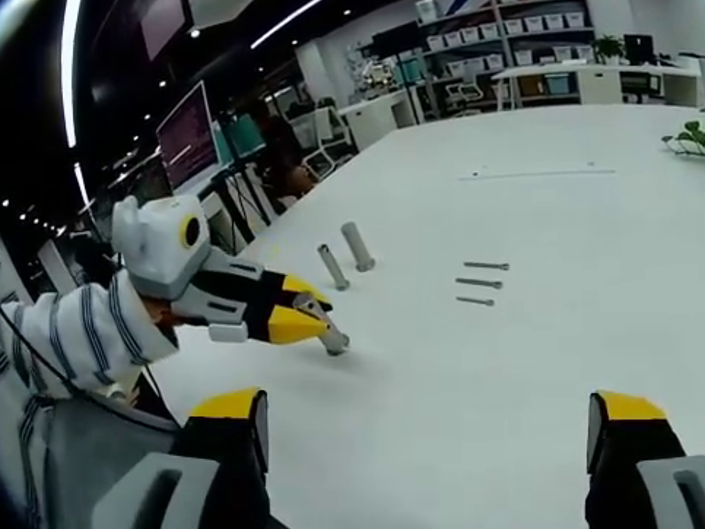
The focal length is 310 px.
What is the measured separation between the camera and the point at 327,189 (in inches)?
31.81

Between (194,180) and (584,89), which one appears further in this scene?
(584,89)

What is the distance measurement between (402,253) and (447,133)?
0.617 m

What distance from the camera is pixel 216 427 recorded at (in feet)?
0.270

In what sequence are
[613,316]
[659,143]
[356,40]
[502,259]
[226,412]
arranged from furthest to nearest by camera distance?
[356,40]
[659,143]
[502,259]
[613,316]
[226,412]

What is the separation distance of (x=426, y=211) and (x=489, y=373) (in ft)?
1.036

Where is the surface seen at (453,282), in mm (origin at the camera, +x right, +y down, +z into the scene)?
(107, 20, 319)

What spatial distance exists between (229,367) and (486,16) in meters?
5.491

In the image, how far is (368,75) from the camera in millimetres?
4314

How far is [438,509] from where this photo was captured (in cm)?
14.9

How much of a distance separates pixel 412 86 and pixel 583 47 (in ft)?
9.118

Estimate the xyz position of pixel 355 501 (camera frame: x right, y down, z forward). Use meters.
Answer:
(-0.007, 0.169, 0.175)

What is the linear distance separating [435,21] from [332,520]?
5.819m

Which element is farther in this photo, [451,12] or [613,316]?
[451,12]

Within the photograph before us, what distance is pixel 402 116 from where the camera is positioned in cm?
368.8

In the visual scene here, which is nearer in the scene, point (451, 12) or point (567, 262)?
point (567, 262)

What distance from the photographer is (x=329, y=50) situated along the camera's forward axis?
5174mm

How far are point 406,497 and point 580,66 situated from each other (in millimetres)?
2994

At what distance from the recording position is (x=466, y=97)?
4143mm

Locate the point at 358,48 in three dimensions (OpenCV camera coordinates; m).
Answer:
(-0.091, -4.096, 4.912)

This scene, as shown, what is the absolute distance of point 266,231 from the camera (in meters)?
0.727

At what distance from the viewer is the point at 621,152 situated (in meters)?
0.388

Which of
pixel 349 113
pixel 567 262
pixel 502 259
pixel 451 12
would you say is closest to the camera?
pixel 567 262
